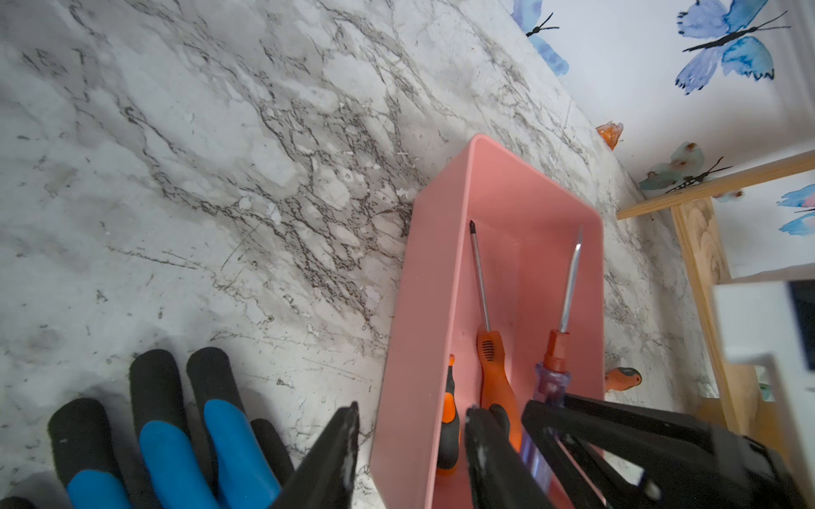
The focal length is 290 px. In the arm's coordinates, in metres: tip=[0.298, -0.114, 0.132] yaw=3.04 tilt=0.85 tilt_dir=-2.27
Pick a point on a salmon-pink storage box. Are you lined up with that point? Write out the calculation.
Salmon-pink storage box: at (488, 188)
Going straight down, the gripper lands at: (316, 372)
Error right in the picture ≈ 0.111 m
Error up in the picture ≈ 0.129 m
Picture right, in the arm's axes = (cos(yaw), sin(yaw)) = (cos(3.04), sin(3.04)) = (-0.995, 0.101)
Picture up, in the arm's axes = (-sin(yaw), cos(yaw)) = (-0.101, -0.995)
Move = error right × picture right + error up × picture up = 0.111 × (-0.995, 0.101) + 0.129 × (-0.101, -0.995) = (-0.123, -0.117) m
New position = tip + move = (0.298, -0.114) + (-0.123, -0.117) = (0.175, -0.231) m
Distance to move = √((-0.123)² + (-0.117)²) = 0.170 m
Lined up (within 0.02 m)? 0.170 ≥ 0.02, so no
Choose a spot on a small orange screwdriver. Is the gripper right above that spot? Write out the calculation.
Small orange screwdriver: at (499, 401)
Going straight down, the gripper lands at: (316, 372)
Error right in the picture ≈ 0.140 m
Error up in the picture ≈ -0.029 m
Picture right, in the arm's axes = (cos(yaw), sin(yaw)) = (cos(3.04), sin(3.04)) = (-0.995, 0.101)
Picture up, in the arm's axes = (-sin(yaw), cos(yaw)) = (-0.101, -0.995)
Move = error right × picture right + error up × picture up = 0.140 × (-0.995, 0.101) + (-0.029) × (-0.101, -0.995) = (-0.136, 0.043) m
New position = tip + move = (0.298, -0.114) + (-0.136, 0.043) = (0.162, -0.071) m
Distance to move = √((-0.136)² + 0.043²) = 0.143 m
Lined up (within 0.02 m)? 0.143 ≥ 0.02, so no
